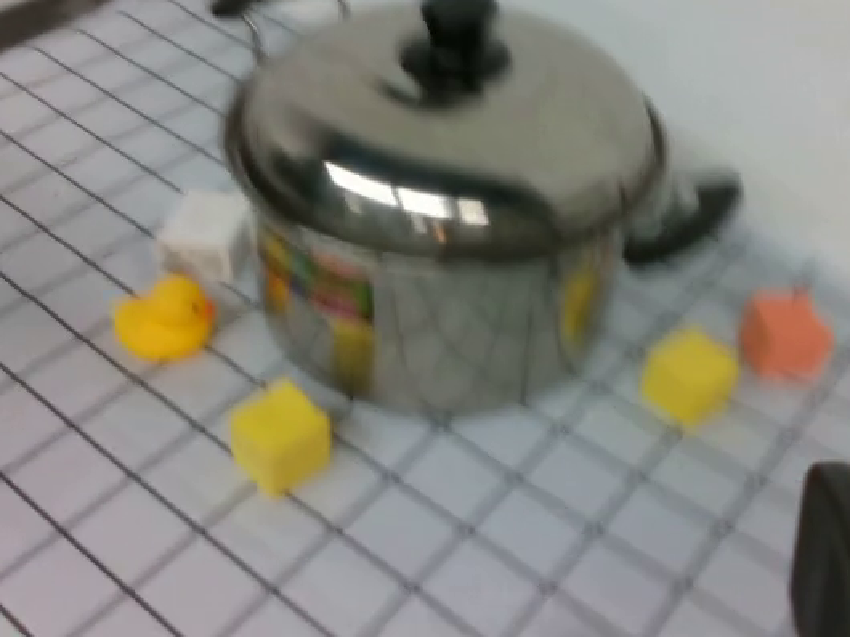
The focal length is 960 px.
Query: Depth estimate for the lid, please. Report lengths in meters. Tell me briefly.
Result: The distance between the lens and the lid is 0.432 m.
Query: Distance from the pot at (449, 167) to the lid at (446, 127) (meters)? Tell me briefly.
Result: The real-world distance between the lid at (446, 127) and the pot at (449, 167) is approximately 0.026 m.
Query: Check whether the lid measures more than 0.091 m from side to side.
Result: Yes
